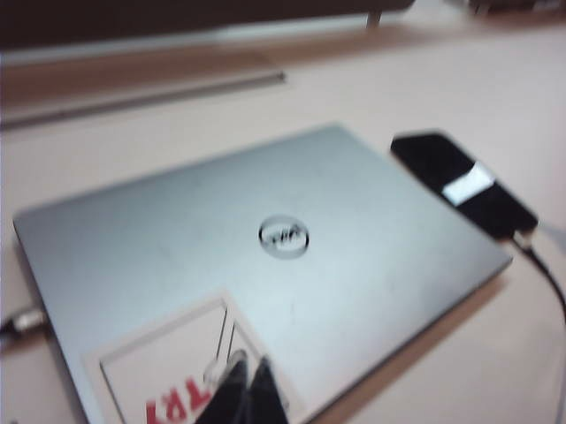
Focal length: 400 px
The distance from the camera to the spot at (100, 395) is 8.3in.
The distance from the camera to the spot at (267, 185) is 14.2in.
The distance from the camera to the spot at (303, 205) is 13.7in.
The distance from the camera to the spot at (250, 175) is 14.4in.
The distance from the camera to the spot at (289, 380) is 9.2in.
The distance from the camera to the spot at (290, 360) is 9.6in.
